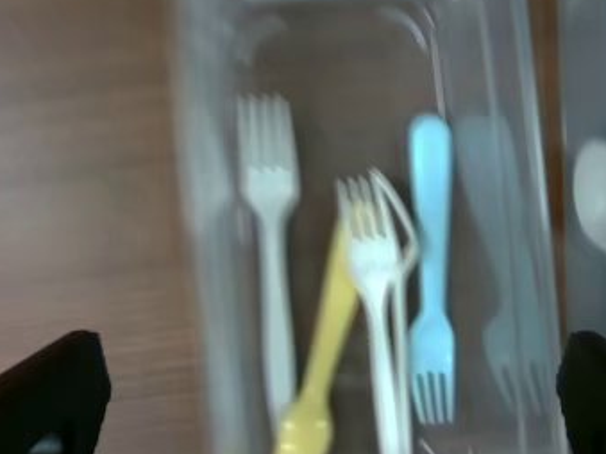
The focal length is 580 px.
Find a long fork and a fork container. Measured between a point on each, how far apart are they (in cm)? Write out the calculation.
Long fork: pixel (269, 158), depth ≈ 31.4 cm
Fork container: pixel (356, 15), depth ≈ 32.2 cm
Offset in the image plane ≈ 9.2 cm
Depth offset = 32.2 - 31.4 = 0.8 cm
Straight-line distance = √(offset in the image plane² + depth offset²) = √(9.2² + 0.8²) = 9.2 cm
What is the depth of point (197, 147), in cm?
31.5
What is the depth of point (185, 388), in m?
0.309
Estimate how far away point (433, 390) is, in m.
0.318
